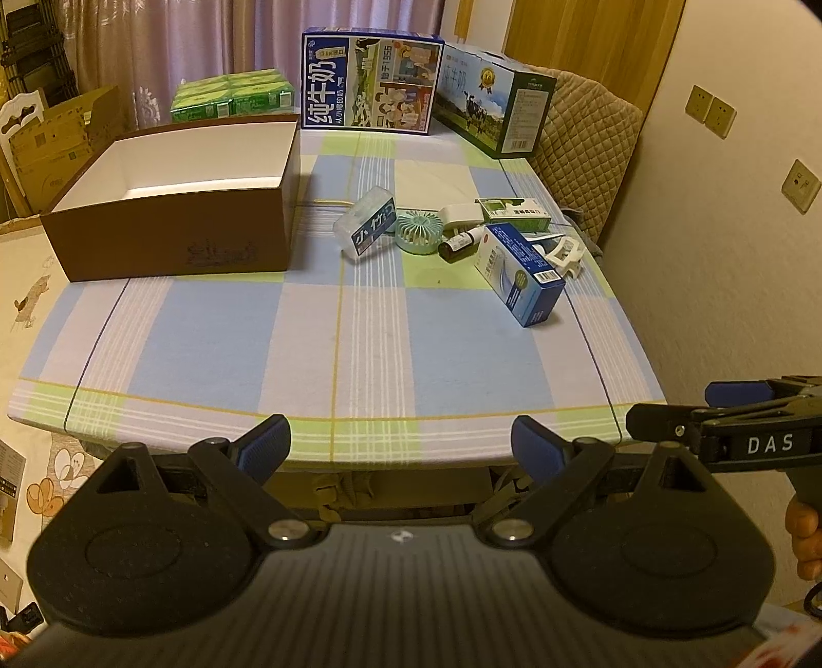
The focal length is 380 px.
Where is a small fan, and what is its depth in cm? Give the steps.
Position in the image: (417, 235)
Edges: (395, 230), (442, 234)
Apparent size = √((442 − 395)² + (234 − 230)²) = 47 px
Actual size ≈ 6.1 cm
Depth = focal length × actual size / apparent size = 380 × 6.1 / 47 = 49.3 cm
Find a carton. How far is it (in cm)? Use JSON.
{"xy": [363, 79], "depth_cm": 65.9}
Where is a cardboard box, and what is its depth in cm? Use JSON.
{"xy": [204, 196], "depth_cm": 35.2}
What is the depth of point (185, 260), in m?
0.412
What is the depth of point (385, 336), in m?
0.405
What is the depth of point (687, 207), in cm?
77.5
